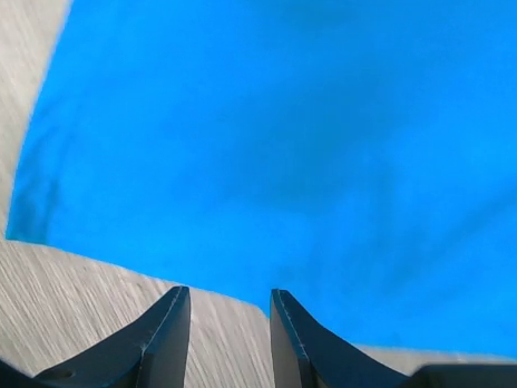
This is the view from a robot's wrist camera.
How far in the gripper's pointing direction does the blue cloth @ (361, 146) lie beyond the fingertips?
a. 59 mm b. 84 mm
b
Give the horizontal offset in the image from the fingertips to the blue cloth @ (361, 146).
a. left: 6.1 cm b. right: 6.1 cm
b
